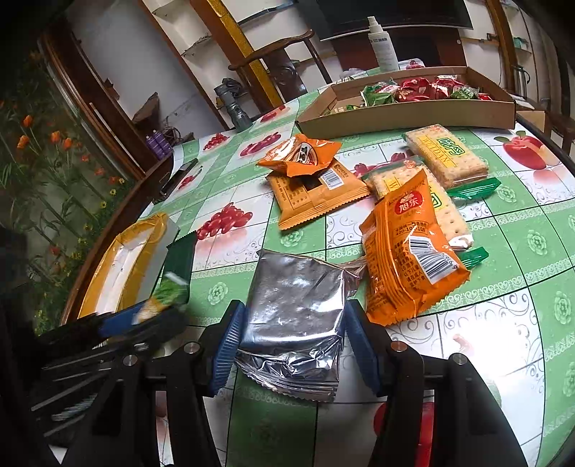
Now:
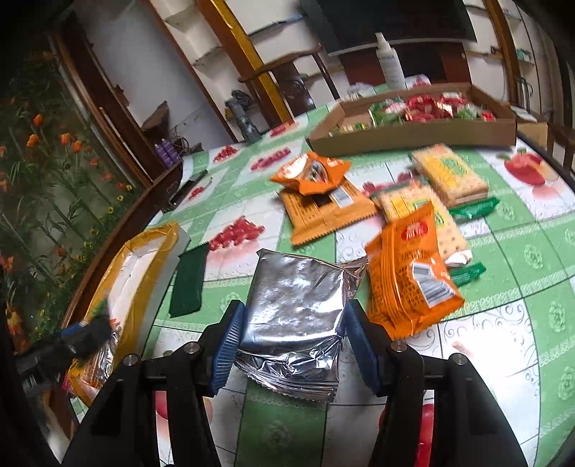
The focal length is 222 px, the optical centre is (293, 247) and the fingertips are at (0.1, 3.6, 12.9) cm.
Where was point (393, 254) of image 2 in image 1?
[387, 229]
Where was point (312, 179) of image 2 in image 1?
[300, 161]
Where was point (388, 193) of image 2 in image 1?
[381, 173]
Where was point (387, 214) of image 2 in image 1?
[380, 195]
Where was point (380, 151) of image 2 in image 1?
[373, 132]
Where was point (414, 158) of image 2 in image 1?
[408, 139]
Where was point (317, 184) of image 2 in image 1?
[306, 166]
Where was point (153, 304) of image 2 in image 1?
[142, 297]
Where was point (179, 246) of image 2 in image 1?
[167, 236]
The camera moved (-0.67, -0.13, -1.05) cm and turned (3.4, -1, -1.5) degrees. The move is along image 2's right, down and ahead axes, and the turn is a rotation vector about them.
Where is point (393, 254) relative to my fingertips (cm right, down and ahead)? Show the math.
Same point in image 1: (387, 229)
Lens distortion: small
Without the rotation = (387, 229) rotated by (-3.4, 1, 1.5) degrees = (392, 245)
Disparity in y = 245 − 254 = -9 px, too small to triangulate
Depth ≈ 11.9 cm
Right of the camera ≈ 5.8 cm
Down from the camera ≈ 0.4 cm
Offset = (right, down, depth) − fingertips = (5.8, 0.4, 11.9) − (0.1, 3.6, 12.9) = (5.7, -3.2, -1.0) cm
Between the fingers? no
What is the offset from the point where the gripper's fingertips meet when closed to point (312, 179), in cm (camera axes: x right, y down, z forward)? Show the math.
Same point in image 1: (300, 161)
Lens distortion: small
Without the rotation = (300, 161) rotated by (-3.4, 1, 1.5) degrees = (306, 176)
Disparity in x = 306 − 312 = -6 px, too small to triangulate
Depth ≈ 22.0 cm
Right of the camera ≈ 1.9 cm
Down from the camera ≈ -7.0 cm
Offset = (right, down, depth) − fingertips = (1.9, -7.0, 22.0) − (0.1, 3.6, 12.9) = (1.8, -10.6, 9.1) cm
Between the fingers? no
